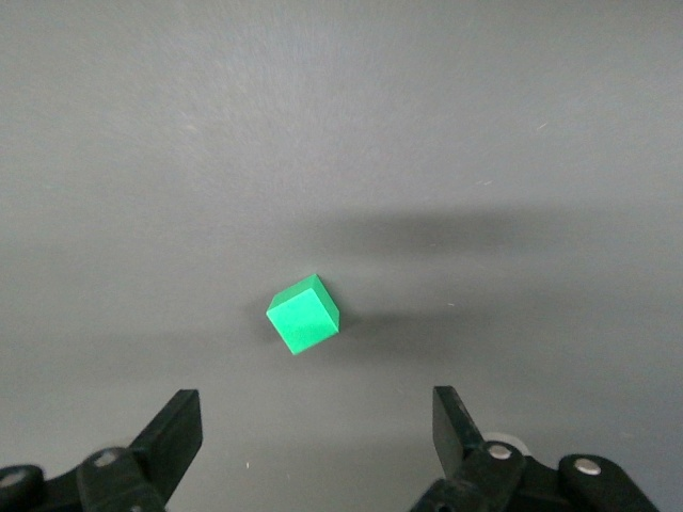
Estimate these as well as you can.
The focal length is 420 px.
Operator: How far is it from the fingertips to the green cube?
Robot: Estimated at 0.106 metres.
